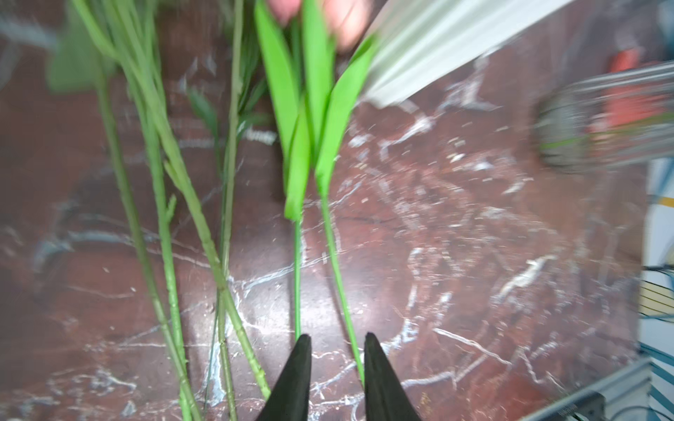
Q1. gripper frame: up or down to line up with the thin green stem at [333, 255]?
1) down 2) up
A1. 1) down

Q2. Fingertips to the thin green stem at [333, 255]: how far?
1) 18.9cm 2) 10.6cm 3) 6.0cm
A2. 2) 10.6cm

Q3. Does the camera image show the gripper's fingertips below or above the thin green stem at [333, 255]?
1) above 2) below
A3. 2) below

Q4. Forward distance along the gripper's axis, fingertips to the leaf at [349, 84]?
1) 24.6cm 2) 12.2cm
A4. 2) 12.2cm

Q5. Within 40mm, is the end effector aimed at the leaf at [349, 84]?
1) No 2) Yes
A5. 1) No

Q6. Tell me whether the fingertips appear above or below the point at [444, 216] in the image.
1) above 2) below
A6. 2) below

